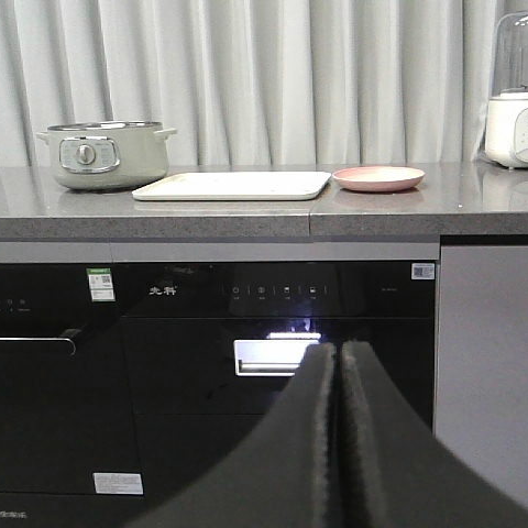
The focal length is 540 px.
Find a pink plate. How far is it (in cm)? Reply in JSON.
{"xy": [387, 178], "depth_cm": 119.0}
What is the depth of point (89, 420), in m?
1.11
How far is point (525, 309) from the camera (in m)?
0.96
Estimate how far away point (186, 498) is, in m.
0.06
